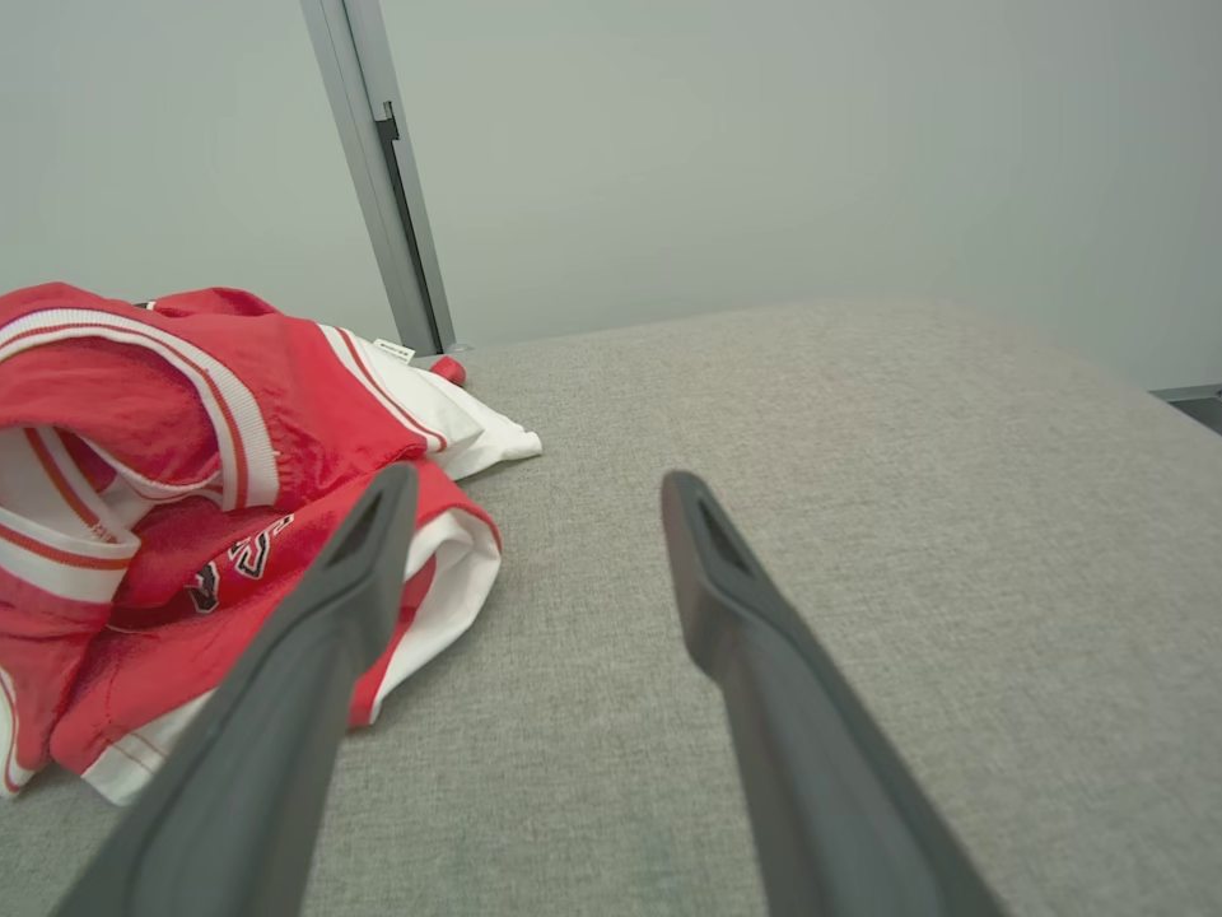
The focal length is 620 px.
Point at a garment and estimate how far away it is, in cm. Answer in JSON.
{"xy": [149, 443], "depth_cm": 17.8}
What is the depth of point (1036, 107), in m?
0.578
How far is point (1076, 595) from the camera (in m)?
0.196
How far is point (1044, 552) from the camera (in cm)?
21.3
